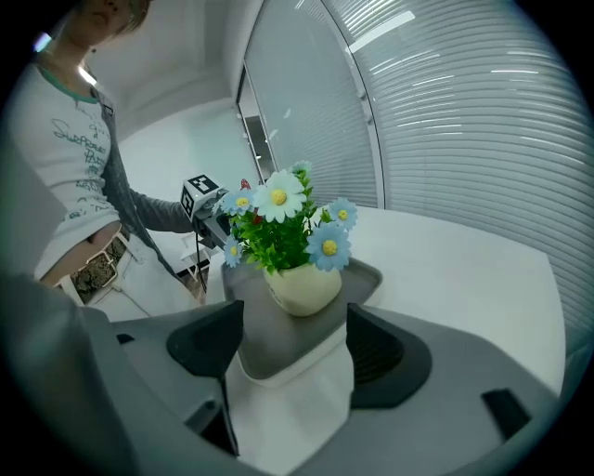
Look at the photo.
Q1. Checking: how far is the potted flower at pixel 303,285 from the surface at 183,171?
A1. 99.9 inches

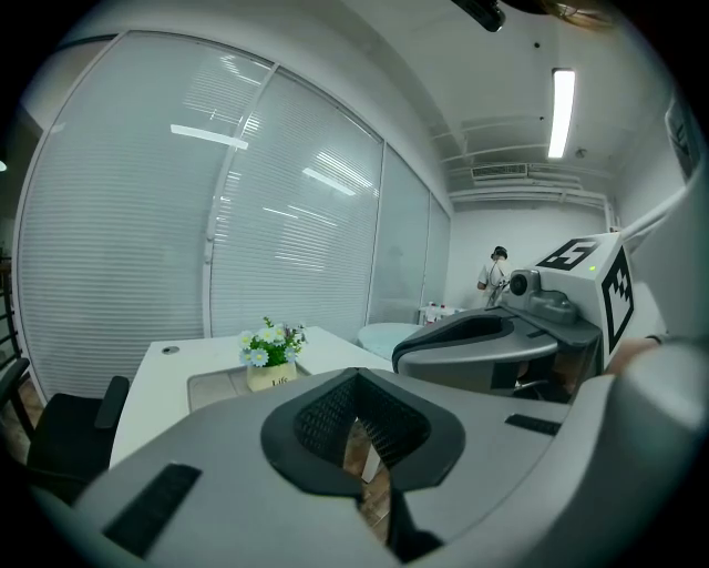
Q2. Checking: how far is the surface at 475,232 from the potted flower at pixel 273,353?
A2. 137.0 inches

